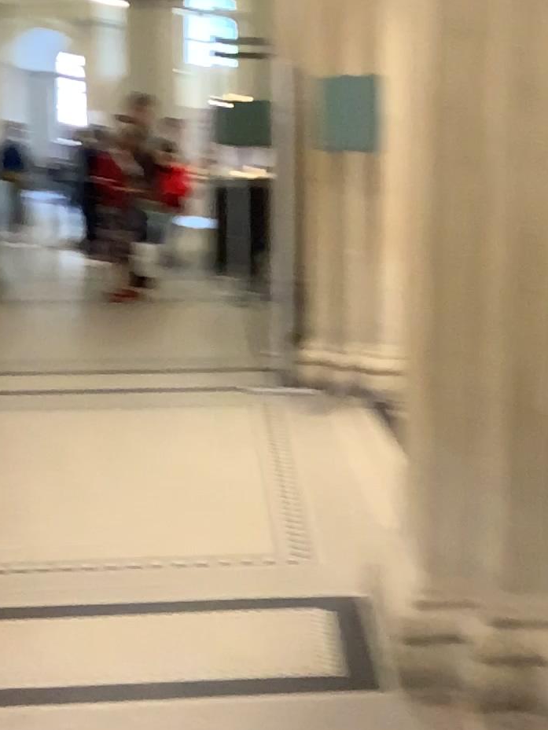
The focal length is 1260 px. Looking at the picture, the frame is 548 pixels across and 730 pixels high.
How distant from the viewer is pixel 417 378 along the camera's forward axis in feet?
11.4

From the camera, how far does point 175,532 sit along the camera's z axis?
4715mm

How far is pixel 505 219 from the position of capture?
3.21 m

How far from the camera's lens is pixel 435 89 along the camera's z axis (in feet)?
10.8

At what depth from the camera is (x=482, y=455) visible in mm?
3357

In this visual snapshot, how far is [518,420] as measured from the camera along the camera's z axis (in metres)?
3.28

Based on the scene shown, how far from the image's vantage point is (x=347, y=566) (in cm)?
442

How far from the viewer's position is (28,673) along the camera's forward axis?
11.8ft

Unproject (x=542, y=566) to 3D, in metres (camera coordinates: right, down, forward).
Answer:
(0.70, 0.53, 3.30)

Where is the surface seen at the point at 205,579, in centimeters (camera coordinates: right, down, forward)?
(-23, 73, 436)

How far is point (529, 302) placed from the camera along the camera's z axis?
126 inches
